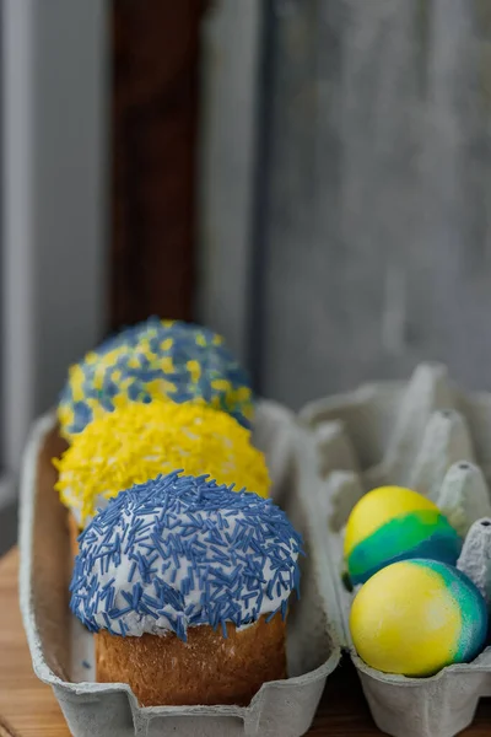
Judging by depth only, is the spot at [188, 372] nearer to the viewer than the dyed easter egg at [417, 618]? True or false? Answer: false
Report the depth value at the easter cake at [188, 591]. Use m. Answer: 0.542 m
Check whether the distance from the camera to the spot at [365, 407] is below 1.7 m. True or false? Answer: true
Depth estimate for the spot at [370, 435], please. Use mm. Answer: 816 mm
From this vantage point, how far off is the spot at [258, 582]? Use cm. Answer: 55.3 cm
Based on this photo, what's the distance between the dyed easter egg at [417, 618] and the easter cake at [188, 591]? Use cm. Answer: 8.3 cm
